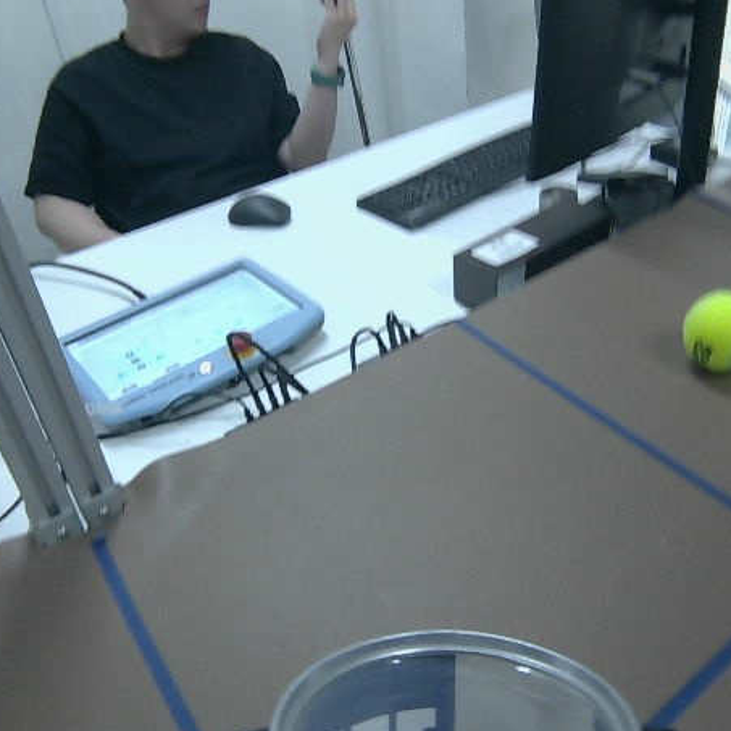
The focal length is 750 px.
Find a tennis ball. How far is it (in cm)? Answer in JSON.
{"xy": [722, 331], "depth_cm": 65.2}
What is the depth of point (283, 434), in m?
0.650
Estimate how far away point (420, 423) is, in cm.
65.0
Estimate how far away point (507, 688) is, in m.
0.220
